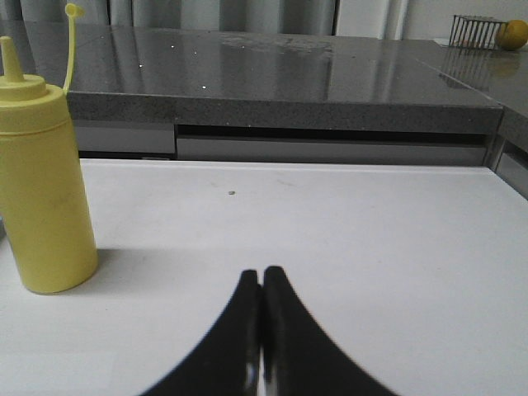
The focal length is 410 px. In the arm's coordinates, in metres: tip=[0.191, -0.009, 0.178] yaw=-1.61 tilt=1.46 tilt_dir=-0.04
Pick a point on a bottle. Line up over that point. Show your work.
Bottle: at (44, 214)
Going straight down, the gripper lands: below the image
Offset right in the image ≈ -0.168 m
Offset up in the image ≈ 0.177 m
Image right, in the arm's axes = (cos(yaw), sin(yaw)) = (cos(-1.61), sin(-1.61)) = (-0.039, -0.999)
Image up, in the arm's axes = (-sin(yaw), cos(yaw)) = (0.999, -0.039)
Move = offset right × image right + offset up × image up = -0.168 × (-0.039, -0.999) + 0.177 × (0.999, -0.039) = (0.183, 0.161) m
Goal = tip + move = (0.191, -0.009) + (0.183, 0.161) = (0.374, 0.152) m
Distance to move = √(0.183² + 0.161²) = 0.244 m
Lined up before moving (within 0.02 m)? 0.244 ≥ 0.02, so no
